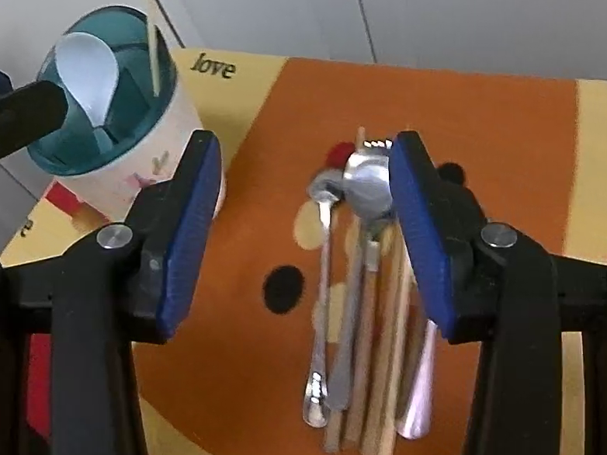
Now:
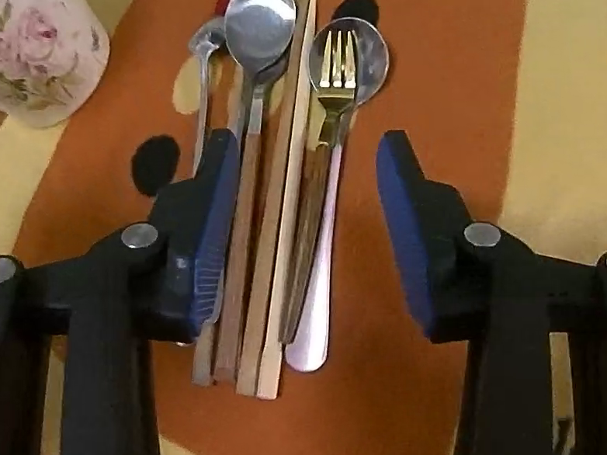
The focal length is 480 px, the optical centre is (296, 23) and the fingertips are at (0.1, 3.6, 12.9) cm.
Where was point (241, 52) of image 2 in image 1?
[361, 207]
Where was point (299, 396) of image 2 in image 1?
out of view
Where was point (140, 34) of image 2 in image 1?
[254, 172]
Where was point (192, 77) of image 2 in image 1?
[312, 219]
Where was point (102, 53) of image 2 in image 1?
[221, 185]
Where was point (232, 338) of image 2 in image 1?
[357, 419]
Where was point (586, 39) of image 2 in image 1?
out of view
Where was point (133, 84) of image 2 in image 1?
[253, 217]
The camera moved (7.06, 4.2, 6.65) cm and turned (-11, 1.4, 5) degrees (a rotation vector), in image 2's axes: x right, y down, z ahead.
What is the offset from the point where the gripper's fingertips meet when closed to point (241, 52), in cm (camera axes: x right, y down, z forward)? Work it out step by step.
Match in image 1: (361, 207)
Lens distortion: small
Without the rotation = (361, 207) rotated by (11, -1.4, -5) degrees = (357, 102)
Disparity in x = 357 − 241 = 116 px
Pixels from centre = 357 − 296 = 61 px
Depth = (focal length × move right − pixels from centre × move ahead) ÷ disparity = (480 × 7.06 − 61 × 6.65) ÷ 116 = (3388.8 − 405.65) ÷ 116 = 2983.15 ÷ 116 = 25.7 cm
Right of the camera = (x − centre x) × depth ÷ focal length = (241 − 296) × 25.7 ÷ 480 = -2.9 cm
Down from the camera = (y − centre y) × depth ÷ focal length = (52 − 23) × 25.7 ÷ 480 = 1.6 cm
From the fingertips = (right, down, depth) − fingertips = (-2.9, 1.6, 25.7) − (0.1, 3.6, 12.9) = (-3.0, -2.0, 12.8) cm
Would the fingertips close on that exact spot? no
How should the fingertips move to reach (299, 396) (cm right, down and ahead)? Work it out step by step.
Match in image 1: out of view, so can't triangulate
Estimated depth ≈ 14.4 cm
Right of the camera ≈ 0.1 cm
Down from the camera ≈ 14.4 cm
From the fingertips = (right, down, depth) − fingertips = (0.1, 14.4, 14.4) − (0.1, 3.6, 12.9) = (0.0, 10.8, 1.5) cm
Would the fingertips close on that exact spot? no
